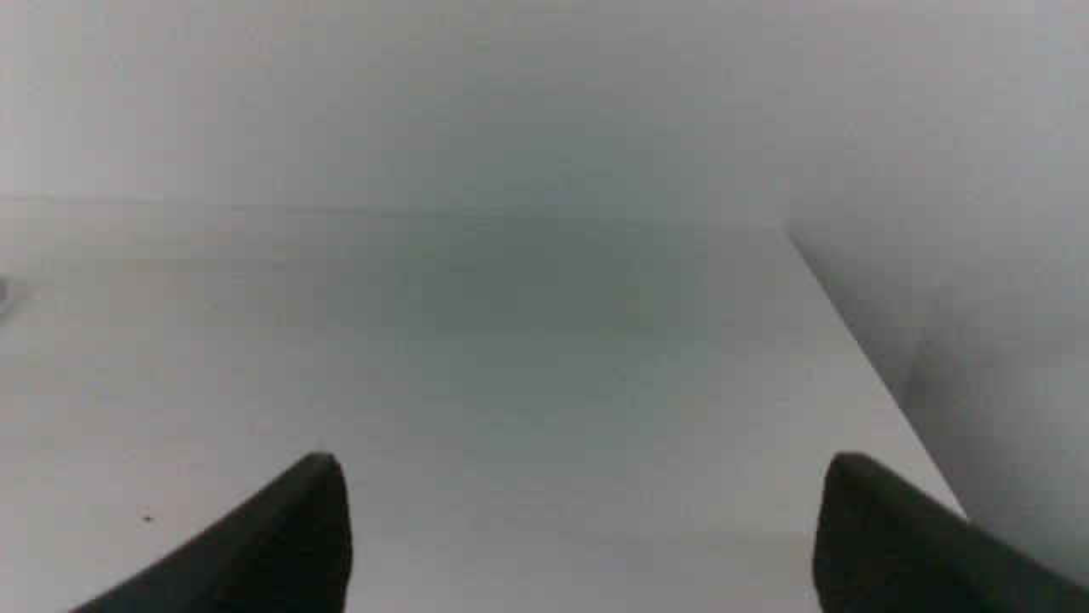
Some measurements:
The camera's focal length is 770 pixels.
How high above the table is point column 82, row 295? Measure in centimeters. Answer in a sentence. It's 0.0 centimeters up.
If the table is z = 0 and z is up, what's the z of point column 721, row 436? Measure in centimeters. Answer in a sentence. Its height is 0.0 centimeters.
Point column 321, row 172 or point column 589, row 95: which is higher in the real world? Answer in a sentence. It's point column 589, row 95.
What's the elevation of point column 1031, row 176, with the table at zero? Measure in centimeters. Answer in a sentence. It's 7.4 centimeters up.
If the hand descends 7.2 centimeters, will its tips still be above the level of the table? Yes
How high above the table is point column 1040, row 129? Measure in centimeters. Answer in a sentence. Its height is 10.6 centimeters.
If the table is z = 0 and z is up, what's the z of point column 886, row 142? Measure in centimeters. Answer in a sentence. Its height is 7.9 centimeters.
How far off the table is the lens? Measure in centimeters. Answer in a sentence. It's 24.6 centimeters up.
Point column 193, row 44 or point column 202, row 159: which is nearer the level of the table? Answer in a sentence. It's point column 202, row 159.
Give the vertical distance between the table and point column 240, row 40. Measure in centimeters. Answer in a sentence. Its height is 13.5 centimeters.
